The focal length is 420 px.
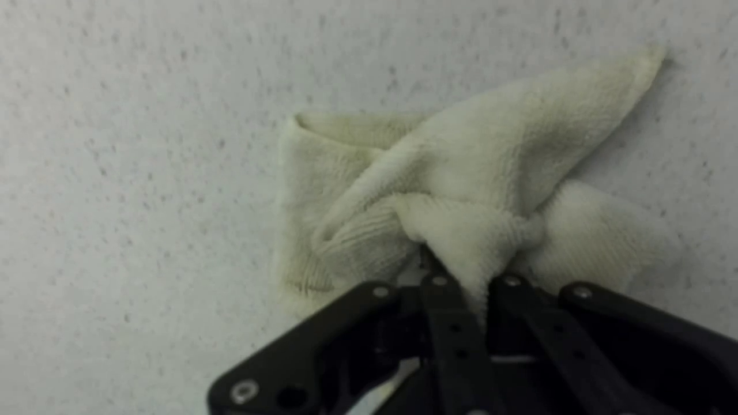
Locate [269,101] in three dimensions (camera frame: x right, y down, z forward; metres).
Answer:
(-0.038, -0.040, 0.159)

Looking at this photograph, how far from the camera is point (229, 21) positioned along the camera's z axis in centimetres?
15.0

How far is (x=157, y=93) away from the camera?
0.16m

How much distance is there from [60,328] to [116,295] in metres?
0.04

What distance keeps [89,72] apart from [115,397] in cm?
17.2

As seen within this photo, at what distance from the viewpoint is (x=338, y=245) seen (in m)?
0.15

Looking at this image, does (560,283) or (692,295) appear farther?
(692,295)

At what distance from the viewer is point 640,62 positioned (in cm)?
13.8

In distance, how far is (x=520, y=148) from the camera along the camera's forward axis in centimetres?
13.2

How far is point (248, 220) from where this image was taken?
18.0 cm

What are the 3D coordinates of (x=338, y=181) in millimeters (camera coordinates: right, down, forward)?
(-12, -10, 157)

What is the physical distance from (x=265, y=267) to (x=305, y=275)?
3.0 centimetres

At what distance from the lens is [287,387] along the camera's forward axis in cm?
8.7

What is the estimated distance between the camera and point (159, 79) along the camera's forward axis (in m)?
0.16

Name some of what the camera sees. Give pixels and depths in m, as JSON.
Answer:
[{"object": "cloth", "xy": [479, 156], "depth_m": 0.135}]

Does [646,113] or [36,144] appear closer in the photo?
[646,113]

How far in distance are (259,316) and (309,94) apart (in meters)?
0.11

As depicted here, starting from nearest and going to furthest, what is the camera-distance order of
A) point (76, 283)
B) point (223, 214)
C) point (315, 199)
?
point (315, 199) < point (223, 214) < point (76, 283)
